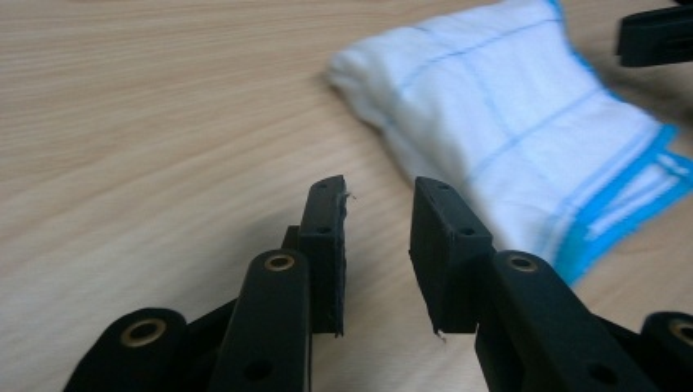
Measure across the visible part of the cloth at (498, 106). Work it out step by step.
True span ≈ 13.1 cm
Opposite edges: (421, 23), (621, 237)
Span in the image = √((621 - 421)² + (237 - 23)²) = 293 px
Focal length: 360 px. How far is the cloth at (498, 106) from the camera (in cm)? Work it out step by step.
Distance from the camera = focal length × true span / span in the image = 360 × 13.1 / 293 = 16.1 cm
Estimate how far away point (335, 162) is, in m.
0.148
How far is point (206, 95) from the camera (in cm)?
15.0
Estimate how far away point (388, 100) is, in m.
0.150
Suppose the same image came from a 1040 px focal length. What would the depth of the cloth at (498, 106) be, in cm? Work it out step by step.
Distance from the camera = focal length × true span / span in the image = 1040 × 13.1 / 293 = 46.5 cm
